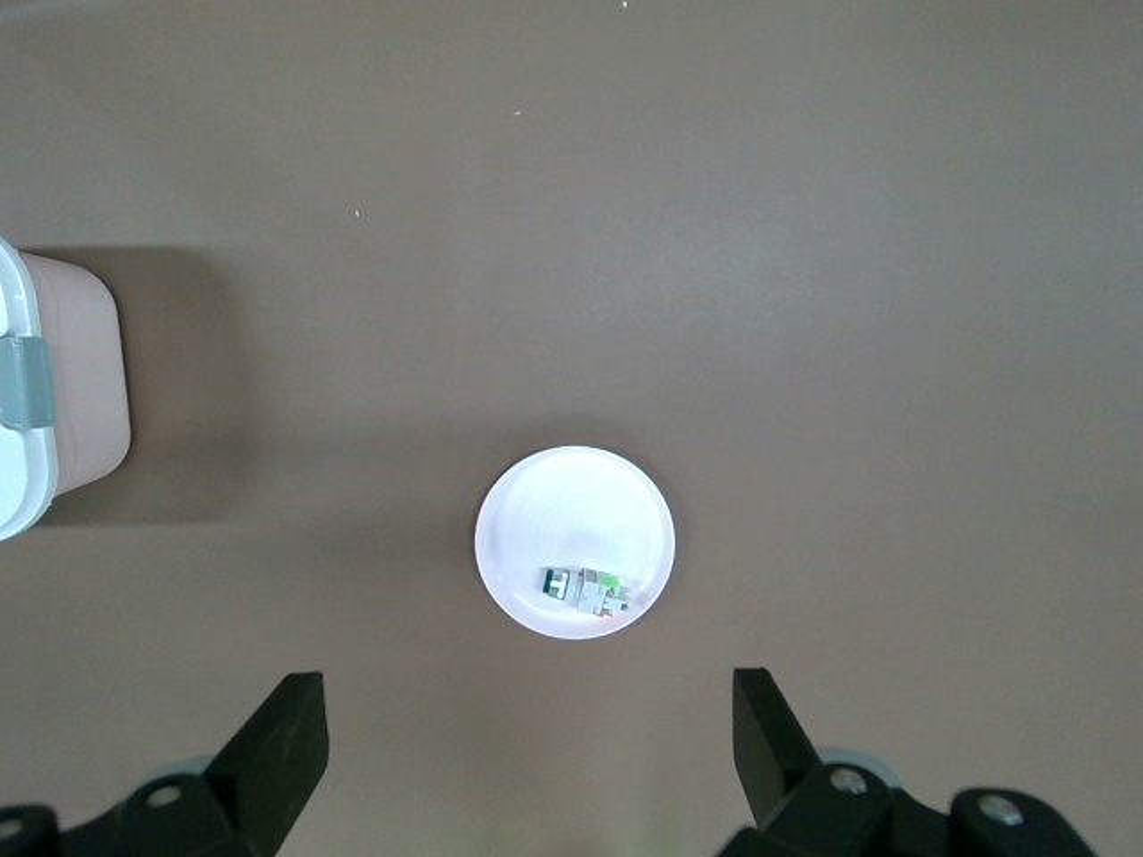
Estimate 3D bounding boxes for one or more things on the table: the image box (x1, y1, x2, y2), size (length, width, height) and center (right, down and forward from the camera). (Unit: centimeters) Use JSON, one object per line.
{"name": "white round plate", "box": [475, 446, 675, 639], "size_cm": [17.9, 17.9, 1.7], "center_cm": [0.4, 10.7, 64.8]}

